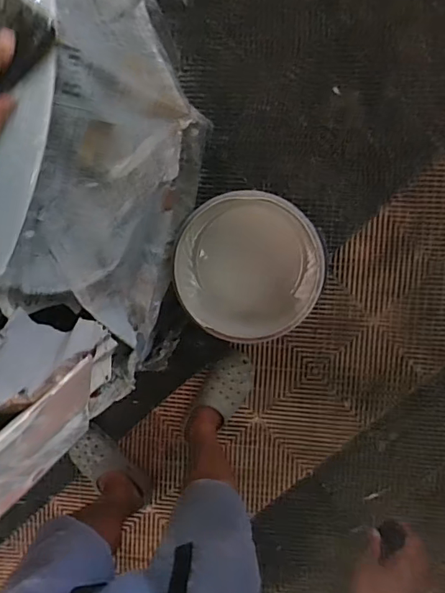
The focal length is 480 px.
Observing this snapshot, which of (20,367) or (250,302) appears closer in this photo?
(20,367)

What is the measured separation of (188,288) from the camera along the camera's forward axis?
108.7 centimetres

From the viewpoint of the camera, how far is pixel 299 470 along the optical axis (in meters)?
1.330

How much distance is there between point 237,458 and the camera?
1.316 m

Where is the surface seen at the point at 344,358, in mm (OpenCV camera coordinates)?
(317, 163, 1260)

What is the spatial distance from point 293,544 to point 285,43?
52.17 inches

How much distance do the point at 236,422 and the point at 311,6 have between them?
1.061 metres

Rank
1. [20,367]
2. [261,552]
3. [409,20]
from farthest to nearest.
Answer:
1. [261,552]
2. [409,20]
3. [20,367]

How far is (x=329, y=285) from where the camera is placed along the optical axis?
1.236m

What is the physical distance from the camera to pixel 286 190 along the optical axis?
3.942ft

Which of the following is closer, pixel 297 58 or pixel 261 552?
pixel 297 58

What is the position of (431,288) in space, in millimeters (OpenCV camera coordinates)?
(527, -20, 1215)

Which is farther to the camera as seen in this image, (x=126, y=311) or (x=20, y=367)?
(x=126, y=311)

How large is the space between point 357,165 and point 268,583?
1.179 m

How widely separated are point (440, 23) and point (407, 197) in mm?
407

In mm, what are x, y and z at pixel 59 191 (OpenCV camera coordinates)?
(-222, -143, 641)

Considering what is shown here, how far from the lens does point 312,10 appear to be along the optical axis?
1.127m

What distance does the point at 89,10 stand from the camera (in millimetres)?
638

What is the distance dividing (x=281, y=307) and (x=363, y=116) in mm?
503

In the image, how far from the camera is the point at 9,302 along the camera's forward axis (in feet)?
2.172

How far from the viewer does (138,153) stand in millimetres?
683

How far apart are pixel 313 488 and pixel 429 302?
587 mm

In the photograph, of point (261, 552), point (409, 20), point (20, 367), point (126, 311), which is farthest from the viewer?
point (261, 552)
